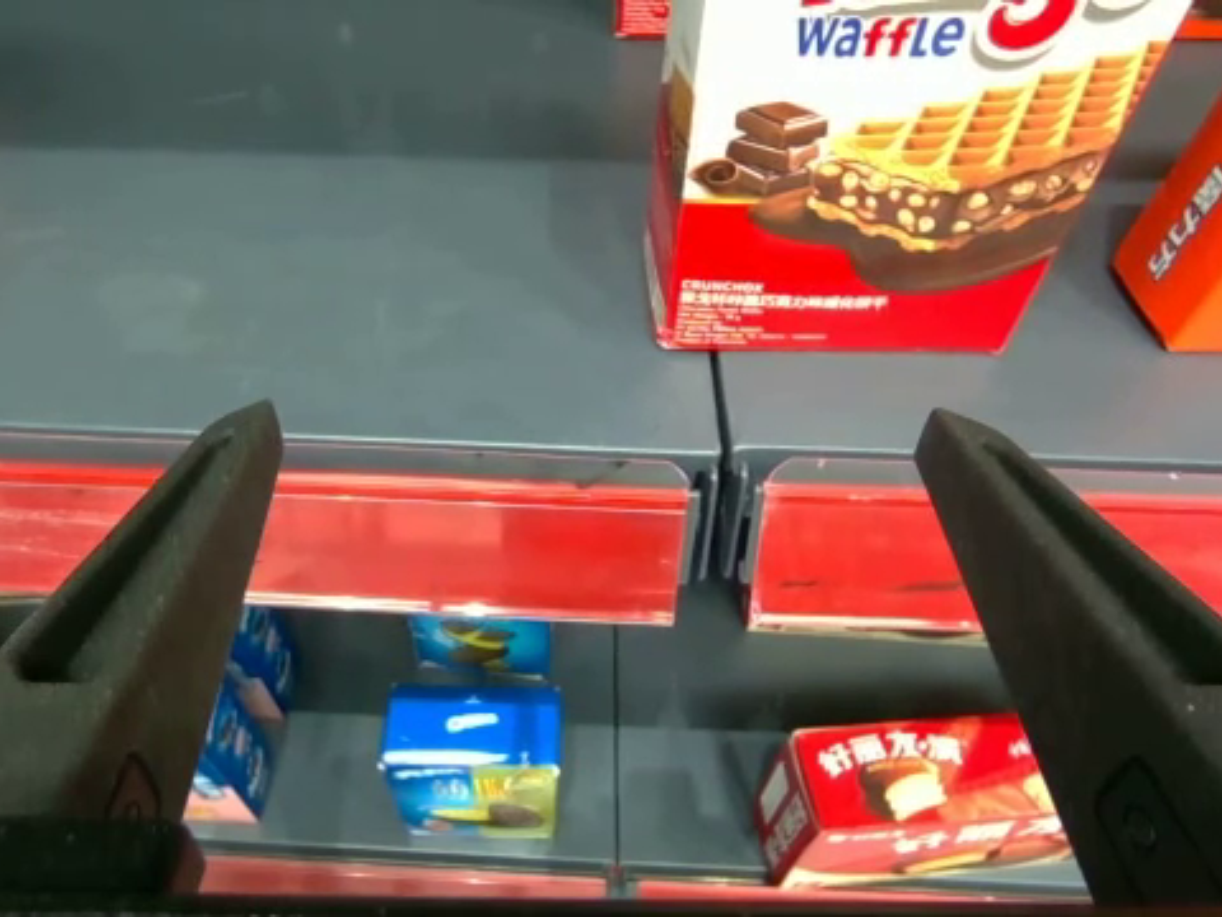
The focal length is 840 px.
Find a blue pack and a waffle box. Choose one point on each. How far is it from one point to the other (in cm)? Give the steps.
Blue pack: pixel (474, 737), depth ~ 43.6 cm
Waffle box: pixel (887, 131), depth ~ 17.6 cm
Gap in the image plane ~ 24.1 cm
Depth gap = 43.6 - 17.6 = 26.0 cm
Total distance = sqrt(gap in the image plane**2 + depth gap**2) = sqrt(24.1**2 + 26.0**2) = 35.5 cm
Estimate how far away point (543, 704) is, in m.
0.446
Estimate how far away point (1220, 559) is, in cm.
19.9
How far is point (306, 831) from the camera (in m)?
0.523
